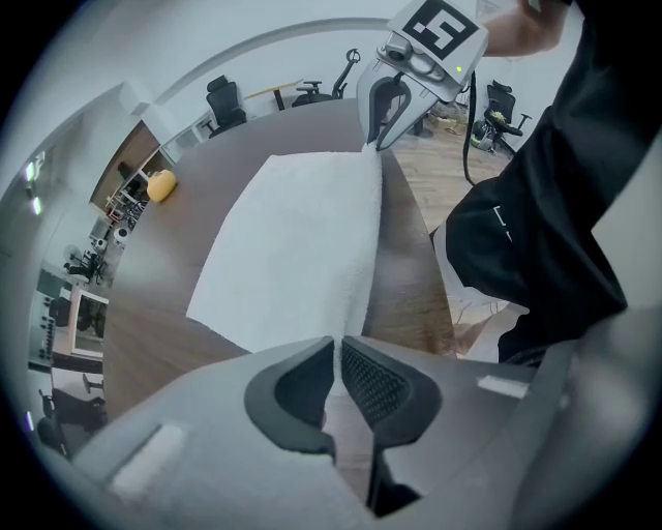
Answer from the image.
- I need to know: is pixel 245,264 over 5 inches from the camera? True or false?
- true
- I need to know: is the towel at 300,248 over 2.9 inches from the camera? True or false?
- true
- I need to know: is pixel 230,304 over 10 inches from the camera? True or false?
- false
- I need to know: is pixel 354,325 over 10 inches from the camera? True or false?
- false
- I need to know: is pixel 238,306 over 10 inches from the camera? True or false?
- false
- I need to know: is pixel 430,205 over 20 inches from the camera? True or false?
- true
